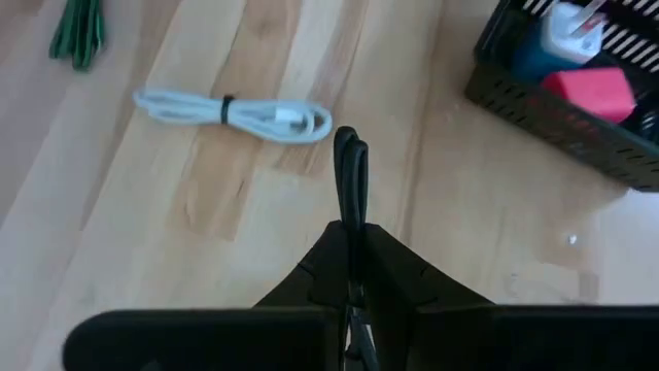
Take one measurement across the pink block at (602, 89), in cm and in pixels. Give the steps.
Real span ≈ 4.2 cm
Opposite edges: (565, 71), (634, 105)
Apparent span = √((634 − 565)² + (105 − 71)²) = 77 px
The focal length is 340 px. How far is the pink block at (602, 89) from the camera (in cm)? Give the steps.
Distance from the camera = focal length × real span ÷ apparent span = 340 × 4.2 ÷ 77 = 18.5 cm
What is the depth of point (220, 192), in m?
0.204
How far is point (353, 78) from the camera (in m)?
0.227
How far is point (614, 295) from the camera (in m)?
0.198
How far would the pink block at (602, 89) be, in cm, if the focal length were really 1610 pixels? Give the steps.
Distance from the camera = focal length × real span ÷ apparent span = 1610 × 4.2 ÷ 77 = 87.8 cm
